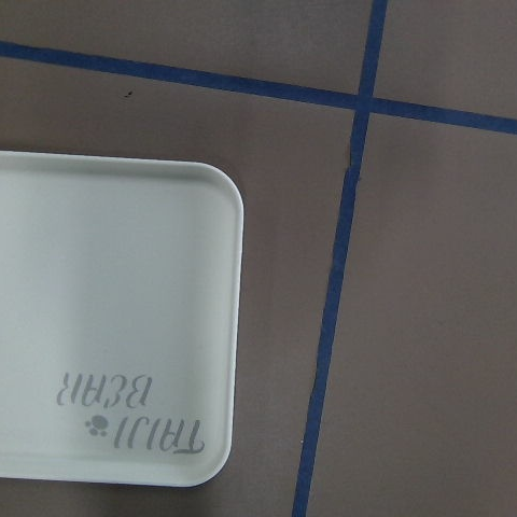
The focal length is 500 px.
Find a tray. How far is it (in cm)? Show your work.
Location: (85, 271)
Edges: (70, 479), (87, 156)
Span in pixels = √((87 − 70)² + (479 − 156)²) = 323 px
True span ≈ 22.7 cm
Distance from the camera = focal length × true span / span in pixels = 500 × 22.7 / 323 = 35.1 cm
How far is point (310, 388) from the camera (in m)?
0.356
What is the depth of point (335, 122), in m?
0.343
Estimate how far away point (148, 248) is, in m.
0.344
